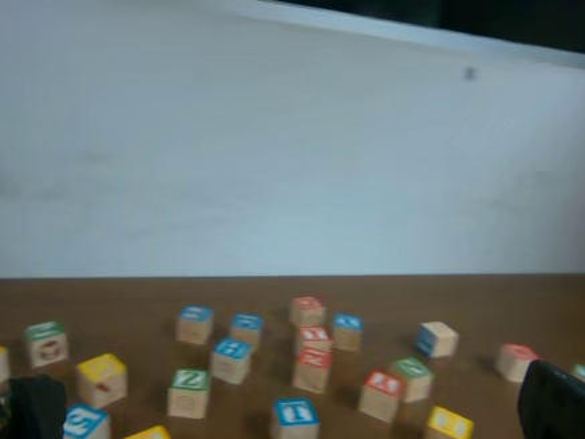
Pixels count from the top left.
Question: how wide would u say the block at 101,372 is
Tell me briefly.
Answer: The width of the block at 101,372 is 4.4 cm.

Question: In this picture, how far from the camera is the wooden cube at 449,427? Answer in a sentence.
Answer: From the look of it, the wooden cube at 449,427 is 36.3 cm from the camera.

